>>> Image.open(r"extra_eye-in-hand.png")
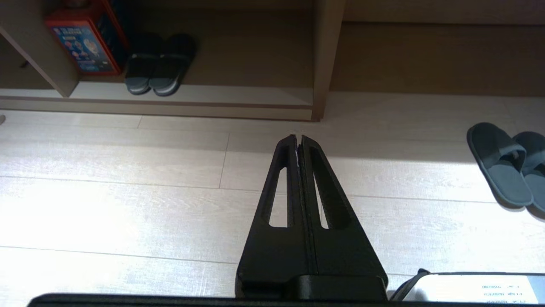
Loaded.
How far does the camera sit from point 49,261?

Looks like 697 millimeters.

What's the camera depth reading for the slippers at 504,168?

Its depth is about 767 millimeters.

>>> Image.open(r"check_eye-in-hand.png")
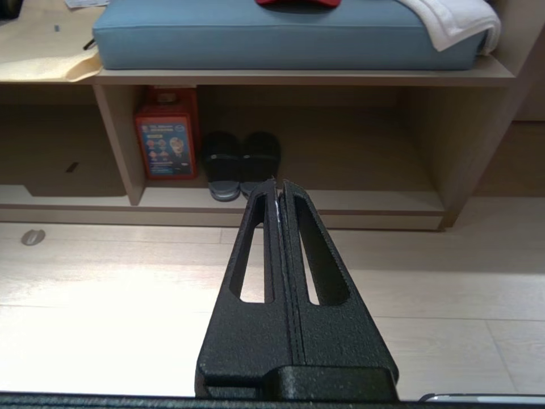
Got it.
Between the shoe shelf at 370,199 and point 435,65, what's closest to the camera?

Point 435,65 is closer to the camera.

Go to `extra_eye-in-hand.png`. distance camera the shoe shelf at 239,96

The camera is 865 millimeters from the shoe shelf at 239,96.

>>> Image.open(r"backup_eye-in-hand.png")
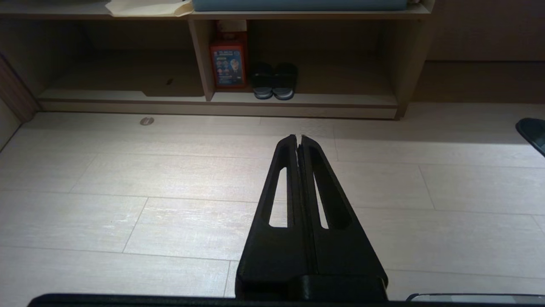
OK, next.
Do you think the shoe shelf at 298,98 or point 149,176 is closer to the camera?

point 149,176

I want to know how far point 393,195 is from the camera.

Approximately 910 millimeters.

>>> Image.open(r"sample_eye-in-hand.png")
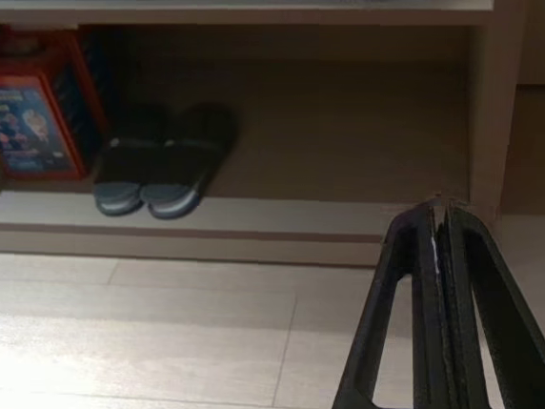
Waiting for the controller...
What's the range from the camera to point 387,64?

It's roughly 1260 millimeters from the lens.

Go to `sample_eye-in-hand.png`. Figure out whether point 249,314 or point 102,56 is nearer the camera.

Point 249,314 is in front.

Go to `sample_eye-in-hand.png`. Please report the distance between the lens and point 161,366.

I'd say 904 millimeters.

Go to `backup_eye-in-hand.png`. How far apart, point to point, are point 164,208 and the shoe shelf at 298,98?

About 678 millimeters.

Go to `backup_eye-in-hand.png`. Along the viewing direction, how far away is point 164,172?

Approximately 1005 millimeters.

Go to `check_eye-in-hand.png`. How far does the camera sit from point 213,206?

Its depth is about 942 millimeters.

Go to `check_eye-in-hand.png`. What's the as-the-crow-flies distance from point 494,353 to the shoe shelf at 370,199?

Estimated: 424 millimeters.

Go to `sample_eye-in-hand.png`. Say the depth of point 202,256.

Somewhere near 1035 millimeters.

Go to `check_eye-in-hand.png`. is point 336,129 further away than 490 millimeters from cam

Yes.

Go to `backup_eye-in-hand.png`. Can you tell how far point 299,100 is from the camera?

I'd say 1171 millimeters.

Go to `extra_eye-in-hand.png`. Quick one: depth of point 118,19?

The camera is 900 millimeters from point 118,19.

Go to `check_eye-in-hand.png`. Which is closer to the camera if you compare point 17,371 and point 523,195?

Point 17,371 is closer to the camera.

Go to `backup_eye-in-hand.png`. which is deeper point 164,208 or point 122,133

Point 122,133, by depth.

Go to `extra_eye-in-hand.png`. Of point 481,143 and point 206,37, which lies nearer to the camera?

Pretty sure it's point 481,143.

